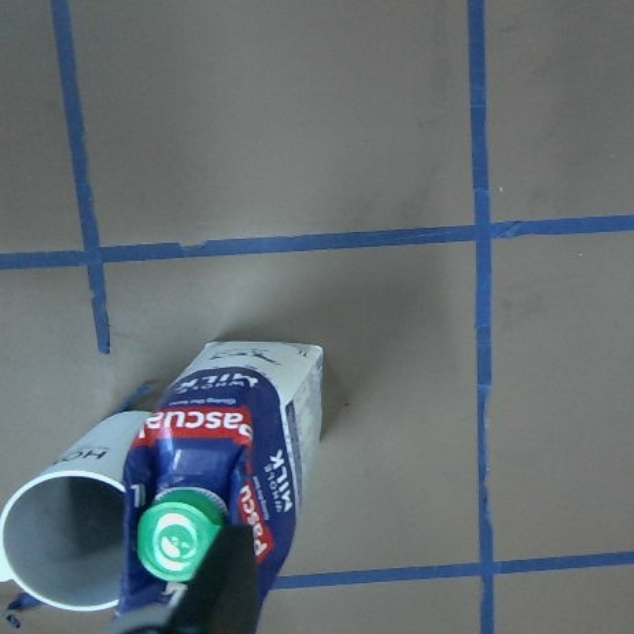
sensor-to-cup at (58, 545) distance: 37 cm
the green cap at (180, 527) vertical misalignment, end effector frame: down 3 cm
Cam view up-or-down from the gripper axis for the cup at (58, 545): down
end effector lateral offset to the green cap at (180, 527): left 9 cm
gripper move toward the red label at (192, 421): left 9 cm; up 0 cm; forward 9 cm
